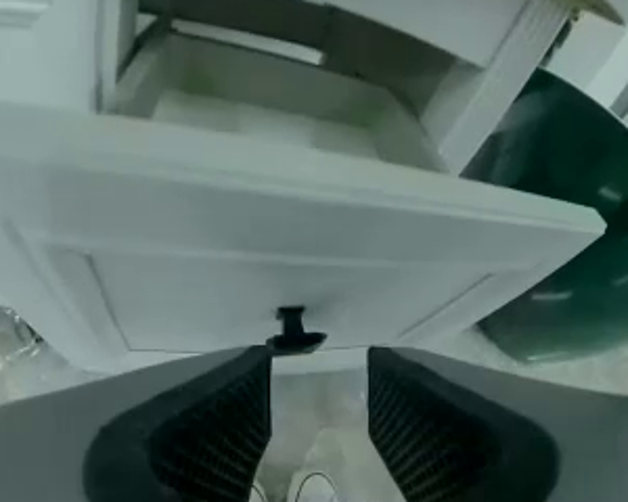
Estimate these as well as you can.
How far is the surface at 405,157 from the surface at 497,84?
11.3 cm

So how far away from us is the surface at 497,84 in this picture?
22.9 cm

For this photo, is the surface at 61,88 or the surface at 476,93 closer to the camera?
the surface at 61,88

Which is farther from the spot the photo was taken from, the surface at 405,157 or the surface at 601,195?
the surface at 601,195

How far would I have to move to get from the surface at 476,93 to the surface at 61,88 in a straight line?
33.4 cm

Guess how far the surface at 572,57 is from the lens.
76.7 cm

